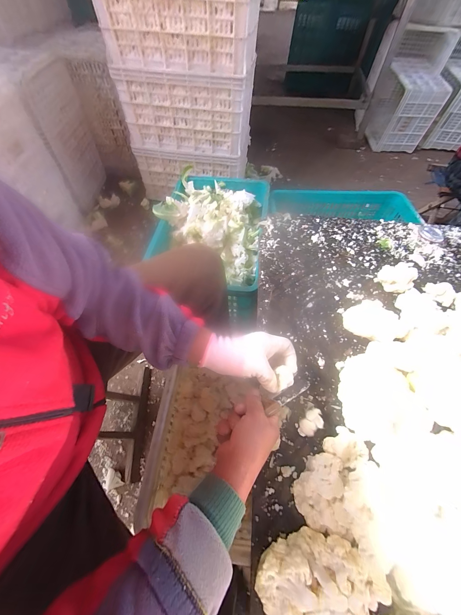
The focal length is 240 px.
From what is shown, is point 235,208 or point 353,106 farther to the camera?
point 353,106

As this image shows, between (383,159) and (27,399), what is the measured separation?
2.30m

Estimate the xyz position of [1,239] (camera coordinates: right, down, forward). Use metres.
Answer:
(-0.174, -0.052, 0.180)

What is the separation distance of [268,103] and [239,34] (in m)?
1.10

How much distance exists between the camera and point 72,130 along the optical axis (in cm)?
107.7

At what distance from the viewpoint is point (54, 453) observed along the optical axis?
0.20m

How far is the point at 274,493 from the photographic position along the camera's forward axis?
13.75 inches

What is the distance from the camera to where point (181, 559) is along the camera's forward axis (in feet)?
0.67

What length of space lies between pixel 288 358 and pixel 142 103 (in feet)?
3.78

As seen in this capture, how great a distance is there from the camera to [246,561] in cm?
36.9

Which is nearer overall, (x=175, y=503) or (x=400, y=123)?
(x=175, y=503)

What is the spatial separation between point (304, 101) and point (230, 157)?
964 millimetres

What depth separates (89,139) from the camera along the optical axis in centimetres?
121.2

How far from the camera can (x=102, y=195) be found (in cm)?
132.3

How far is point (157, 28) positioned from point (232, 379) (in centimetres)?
112.8

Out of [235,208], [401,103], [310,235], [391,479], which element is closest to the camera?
[391,479]

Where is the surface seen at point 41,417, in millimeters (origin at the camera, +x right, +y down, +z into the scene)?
(-148, 86, 185)

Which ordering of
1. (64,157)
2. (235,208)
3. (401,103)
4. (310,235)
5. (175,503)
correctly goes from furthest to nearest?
(401,103) → (64,157) → (235,208) → (310,235) → (175,503)

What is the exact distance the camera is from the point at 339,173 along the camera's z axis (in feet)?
5.24

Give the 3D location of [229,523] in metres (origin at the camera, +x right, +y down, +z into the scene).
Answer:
(-0.001, 0.212, 0.232)

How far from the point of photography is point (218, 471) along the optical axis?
0.27 m

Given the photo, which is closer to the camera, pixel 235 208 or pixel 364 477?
pixel 364 477

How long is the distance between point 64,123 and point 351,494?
1.53m
